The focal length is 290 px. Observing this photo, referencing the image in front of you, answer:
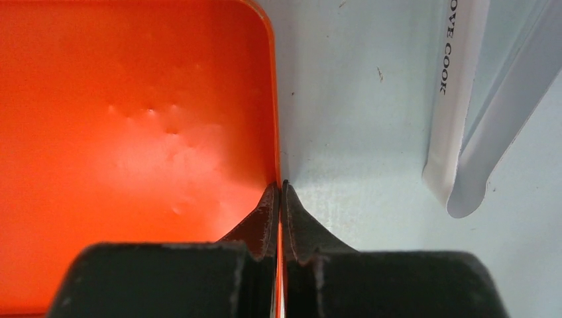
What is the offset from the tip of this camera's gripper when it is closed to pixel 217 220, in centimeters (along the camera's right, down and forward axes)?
(-3.6, 1.8, 1.3)

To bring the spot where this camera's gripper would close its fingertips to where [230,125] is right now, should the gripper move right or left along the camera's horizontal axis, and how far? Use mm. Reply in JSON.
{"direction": "left", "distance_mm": 23}

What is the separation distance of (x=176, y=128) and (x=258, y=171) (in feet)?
0.146

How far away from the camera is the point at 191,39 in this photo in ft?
0.381

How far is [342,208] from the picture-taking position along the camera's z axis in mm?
163

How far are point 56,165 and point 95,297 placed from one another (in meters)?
0.148

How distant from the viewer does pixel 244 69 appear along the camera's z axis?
12.3 cm

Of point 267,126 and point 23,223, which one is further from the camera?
point 23,223

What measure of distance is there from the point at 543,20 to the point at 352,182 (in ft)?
0.347

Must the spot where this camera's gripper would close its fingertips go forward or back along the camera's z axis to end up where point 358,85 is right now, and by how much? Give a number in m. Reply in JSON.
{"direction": "back", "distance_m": 0.021}

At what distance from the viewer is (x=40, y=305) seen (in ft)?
0.647

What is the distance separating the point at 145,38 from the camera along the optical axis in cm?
11.5

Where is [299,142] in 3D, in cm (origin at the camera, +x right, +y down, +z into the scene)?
(0.8, -0.8, 14.1)

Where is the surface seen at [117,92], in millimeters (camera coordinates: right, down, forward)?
(-74, -30, 126)

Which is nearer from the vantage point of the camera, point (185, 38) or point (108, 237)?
point (185, 38)

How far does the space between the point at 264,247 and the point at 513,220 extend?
0.174 metres

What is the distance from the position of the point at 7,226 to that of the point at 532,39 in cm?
28.2

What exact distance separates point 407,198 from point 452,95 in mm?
66

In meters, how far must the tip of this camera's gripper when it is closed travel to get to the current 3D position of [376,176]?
0.052

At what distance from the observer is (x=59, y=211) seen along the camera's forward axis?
0.158 metres

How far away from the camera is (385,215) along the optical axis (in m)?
0.167

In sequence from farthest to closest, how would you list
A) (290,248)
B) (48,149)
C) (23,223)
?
(23,223)
(48,149)
(290,248)

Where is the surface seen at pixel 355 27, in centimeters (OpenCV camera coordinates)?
(3.0, -5.4, 11.6)

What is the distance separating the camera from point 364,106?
13.3 centimetres

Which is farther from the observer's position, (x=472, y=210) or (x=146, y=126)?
(x=472, y=210)

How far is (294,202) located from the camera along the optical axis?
11.5 centimetres

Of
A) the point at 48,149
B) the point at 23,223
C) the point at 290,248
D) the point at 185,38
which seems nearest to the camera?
the point at 290,248
